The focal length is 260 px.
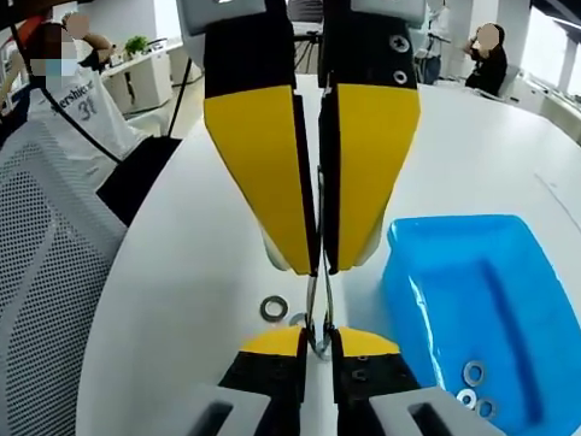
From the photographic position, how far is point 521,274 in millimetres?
130

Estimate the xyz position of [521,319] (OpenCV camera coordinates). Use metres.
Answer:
(0.169, 0.079, 0.120)

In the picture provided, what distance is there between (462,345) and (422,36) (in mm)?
175

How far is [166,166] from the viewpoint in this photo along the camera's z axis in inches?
11.76

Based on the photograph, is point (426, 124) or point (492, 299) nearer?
point (492, 299)

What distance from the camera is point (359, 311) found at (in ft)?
0.52

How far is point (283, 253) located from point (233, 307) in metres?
0.12

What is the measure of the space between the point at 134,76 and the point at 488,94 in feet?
12.82

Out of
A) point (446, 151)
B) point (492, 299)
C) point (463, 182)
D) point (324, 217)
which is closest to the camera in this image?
point (324, 217)

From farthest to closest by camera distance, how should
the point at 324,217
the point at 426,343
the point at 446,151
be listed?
the point at 446,151
the point at 426,343
the point at 324,217

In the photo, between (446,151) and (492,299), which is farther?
(446,151)

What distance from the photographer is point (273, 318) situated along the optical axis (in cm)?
15.8

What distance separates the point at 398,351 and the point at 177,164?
312 mm

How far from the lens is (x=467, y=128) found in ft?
1.22

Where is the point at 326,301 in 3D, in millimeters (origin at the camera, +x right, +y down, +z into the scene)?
(23, 57, 165)

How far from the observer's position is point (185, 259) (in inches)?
7.70

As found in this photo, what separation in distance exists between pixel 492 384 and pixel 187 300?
0.22 metres

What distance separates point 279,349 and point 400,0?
0.12 meters

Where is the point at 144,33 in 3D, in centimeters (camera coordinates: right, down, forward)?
(-265.2, -308.5, 295.7)

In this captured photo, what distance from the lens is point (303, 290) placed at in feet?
0.57

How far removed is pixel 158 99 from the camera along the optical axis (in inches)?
108.18

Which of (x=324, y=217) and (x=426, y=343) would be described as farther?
(x=426, y=343)

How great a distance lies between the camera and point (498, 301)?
0.14 meters
